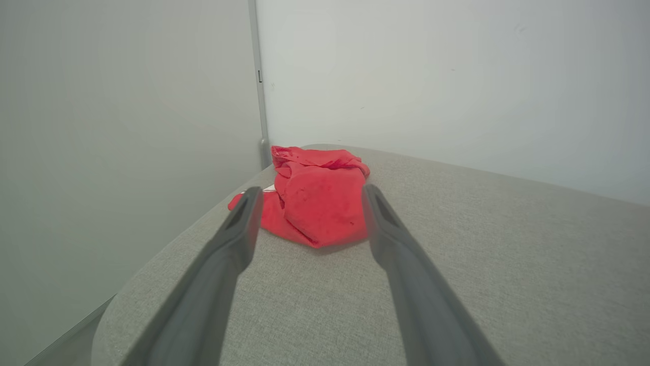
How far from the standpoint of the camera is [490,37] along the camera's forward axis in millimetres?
531

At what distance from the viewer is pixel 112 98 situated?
47.4cm

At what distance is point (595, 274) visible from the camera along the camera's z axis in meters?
0.25

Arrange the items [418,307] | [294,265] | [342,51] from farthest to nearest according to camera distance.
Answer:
[342,51] > [294,265] > [418,307]

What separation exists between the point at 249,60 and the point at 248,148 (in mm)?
278

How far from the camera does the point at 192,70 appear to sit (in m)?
0.61

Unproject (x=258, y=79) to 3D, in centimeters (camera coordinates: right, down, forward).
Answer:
(-21.2, -31.7, 81.5)

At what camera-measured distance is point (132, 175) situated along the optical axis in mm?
538

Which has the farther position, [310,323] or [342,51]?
[342,51]

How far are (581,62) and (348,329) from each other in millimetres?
683

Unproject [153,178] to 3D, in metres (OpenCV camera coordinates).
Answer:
(-0.400, 0.006, 0.579)

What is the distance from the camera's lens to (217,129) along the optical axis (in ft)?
2.34

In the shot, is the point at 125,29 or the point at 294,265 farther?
the point at 125,29

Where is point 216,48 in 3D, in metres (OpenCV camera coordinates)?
(-0.283, -0.340, 0.655)

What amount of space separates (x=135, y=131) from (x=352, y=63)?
0.55 metres

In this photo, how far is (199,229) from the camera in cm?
33.8

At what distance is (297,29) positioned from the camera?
71.2 cm

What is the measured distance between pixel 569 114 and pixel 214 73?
2.820 ft

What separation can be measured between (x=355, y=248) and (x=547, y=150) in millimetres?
584

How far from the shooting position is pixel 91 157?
46.4 centimetres

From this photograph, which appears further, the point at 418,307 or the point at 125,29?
the point at 125,29

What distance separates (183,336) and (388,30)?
0.71 metres

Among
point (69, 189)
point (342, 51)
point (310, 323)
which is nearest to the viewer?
point (310, 323)
